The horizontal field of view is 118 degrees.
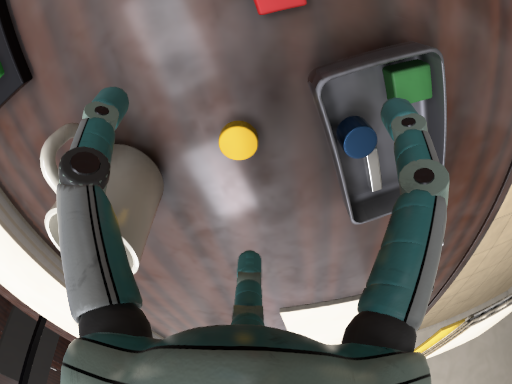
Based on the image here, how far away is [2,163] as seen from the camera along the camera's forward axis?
0.18m

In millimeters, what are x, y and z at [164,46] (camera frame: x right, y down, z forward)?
(-59, -94, 134)

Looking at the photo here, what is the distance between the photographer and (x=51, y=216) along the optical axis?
12.1 centimetres

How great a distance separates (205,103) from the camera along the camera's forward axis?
6.37 inches

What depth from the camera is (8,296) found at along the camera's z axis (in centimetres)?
54.0

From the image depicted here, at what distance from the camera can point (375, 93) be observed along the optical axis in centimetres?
15.2

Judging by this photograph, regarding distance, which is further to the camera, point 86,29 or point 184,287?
point 184,287

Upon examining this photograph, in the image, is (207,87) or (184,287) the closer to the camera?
(207,87)

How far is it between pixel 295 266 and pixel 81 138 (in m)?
0.27

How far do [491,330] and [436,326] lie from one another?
134.1 cm

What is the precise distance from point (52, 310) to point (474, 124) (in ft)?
2.58

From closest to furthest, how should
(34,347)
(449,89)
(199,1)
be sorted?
(199,1) → (449,89) → (34,347)

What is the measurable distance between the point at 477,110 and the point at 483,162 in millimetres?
72

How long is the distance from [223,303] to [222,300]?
1.2cm

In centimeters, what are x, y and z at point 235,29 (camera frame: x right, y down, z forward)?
(-1.3, -10.0, 12.9)

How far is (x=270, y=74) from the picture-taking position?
0.15m

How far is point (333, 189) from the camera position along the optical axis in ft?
0.70

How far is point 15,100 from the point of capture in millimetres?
141

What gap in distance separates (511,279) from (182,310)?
5567 mm

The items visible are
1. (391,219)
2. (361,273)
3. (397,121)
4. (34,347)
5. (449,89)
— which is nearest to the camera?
(391,219)

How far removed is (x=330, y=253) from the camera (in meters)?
0.27

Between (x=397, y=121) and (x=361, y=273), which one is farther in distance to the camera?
(x=361, y=273)

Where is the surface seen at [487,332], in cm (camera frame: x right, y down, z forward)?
(445.7, 270.5, 271.5)
